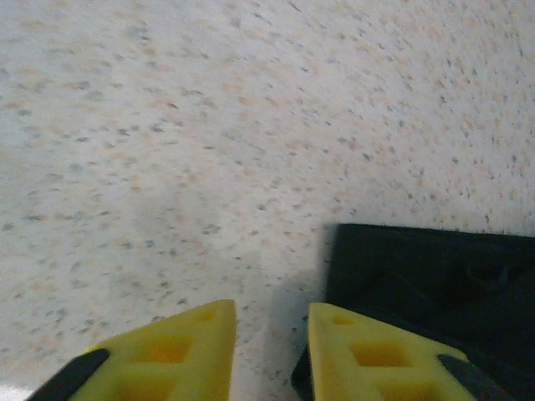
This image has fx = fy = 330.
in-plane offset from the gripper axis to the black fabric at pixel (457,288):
right: 0.08m and down: 0.03m
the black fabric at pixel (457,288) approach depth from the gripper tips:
0.04m
